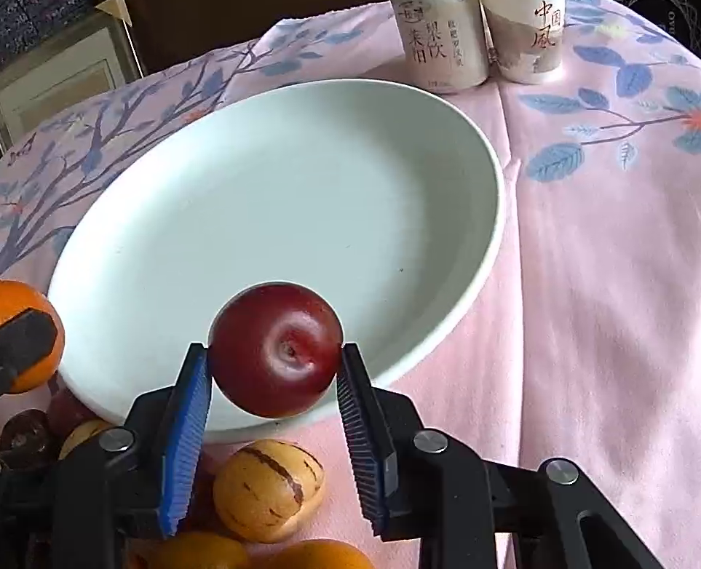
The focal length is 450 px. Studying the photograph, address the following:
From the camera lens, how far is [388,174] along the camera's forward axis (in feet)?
0.842

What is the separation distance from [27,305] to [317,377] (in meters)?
0.105

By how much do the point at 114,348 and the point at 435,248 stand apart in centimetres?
16.8

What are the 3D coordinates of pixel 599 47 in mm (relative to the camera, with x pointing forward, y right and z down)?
(286, 212, -181)

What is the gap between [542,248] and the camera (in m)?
0.201

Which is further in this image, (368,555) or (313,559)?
(368,555)

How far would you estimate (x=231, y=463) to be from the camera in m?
0.138

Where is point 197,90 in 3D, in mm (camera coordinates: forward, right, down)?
(428, -159, -207)

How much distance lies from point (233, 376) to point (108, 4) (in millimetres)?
1209

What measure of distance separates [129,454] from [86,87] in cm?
130.1

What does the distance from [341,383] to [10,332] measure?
10.4 cm

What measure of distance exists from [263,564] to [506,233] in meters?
0.182

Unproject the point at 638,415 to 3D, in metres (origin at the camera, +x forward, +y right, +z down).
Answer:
(0.139, 0.110, 0.050)

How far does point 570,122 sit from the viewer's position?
0.246 m

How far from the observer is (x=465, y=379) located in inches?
6.85

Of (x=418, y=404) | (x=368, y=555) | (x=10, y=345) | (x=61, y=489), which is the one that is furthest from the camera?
(x=418, y=404)

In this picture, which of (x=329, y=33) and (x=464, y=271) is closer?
(x=464, y=271)

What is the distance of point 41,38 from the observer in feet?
3.350

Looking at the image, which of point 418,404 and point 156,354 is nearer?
point 418,404

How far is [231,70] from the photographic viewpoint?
431 millimetres

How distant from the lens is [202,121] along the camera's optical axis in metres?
0.305

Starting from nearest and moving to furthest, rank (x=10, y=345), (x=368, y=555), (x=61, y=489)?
(x=61, y=489), (x=10, y=345), (x=368, y=555)

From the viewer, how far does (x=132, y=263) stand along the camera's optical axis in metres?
0.258
